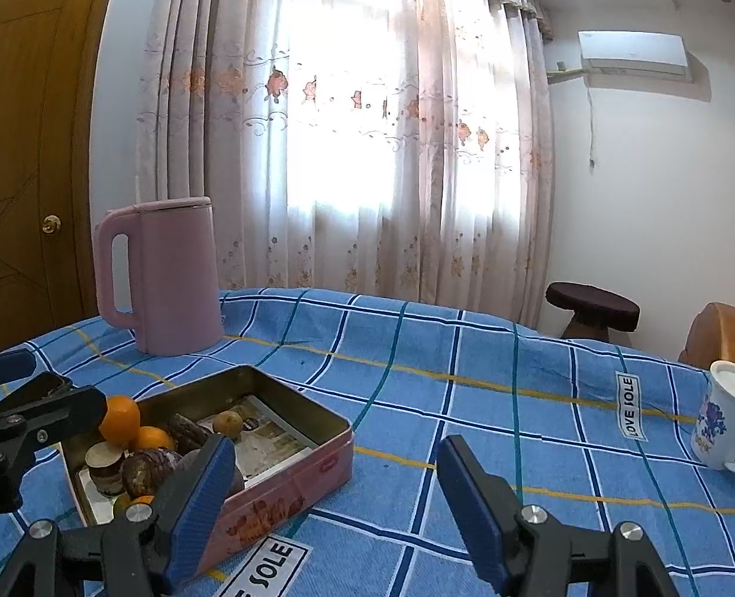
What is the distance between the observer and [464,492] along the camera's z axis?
87 mm

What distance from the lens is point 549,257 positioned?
7.725ft

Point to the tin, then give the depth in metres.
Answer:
[283, 506], 0.200 metres

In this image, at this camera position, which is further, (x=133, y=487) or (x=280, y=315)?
(x=280, y=315)

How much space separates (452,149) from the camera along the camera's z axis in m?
1.568

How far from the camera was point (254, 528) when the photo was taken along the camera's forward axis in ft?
0.603

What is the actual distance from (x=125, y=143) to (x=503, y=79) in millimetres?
1961

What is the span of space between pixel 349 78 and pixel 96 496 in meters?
1.424

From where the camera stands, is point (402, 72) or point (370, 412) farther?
point (402, 72)

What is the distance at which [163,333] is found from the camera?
439mm

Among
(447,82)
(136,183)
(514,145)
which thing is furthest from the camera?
(514,145)

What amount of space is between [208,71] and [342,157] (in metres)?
0.583

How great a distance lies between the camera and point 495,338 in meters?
0.430

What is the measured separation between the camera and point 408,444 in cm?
29.8

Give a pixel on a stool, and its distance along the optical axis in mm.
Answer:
(593, 305), 1693 mm

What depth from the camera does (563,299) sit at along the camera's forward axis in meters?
1.830

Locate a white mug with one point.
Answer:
(732, 423)

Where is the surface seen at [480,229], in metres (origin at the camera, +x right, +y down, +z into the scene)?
(0.602, -0.375, 1.860)

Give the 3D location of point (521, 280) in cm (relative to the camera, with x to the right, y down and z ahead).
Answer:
(98.5, -13.4, 218.1)

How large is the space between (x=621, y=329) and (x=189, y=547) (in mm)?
2146
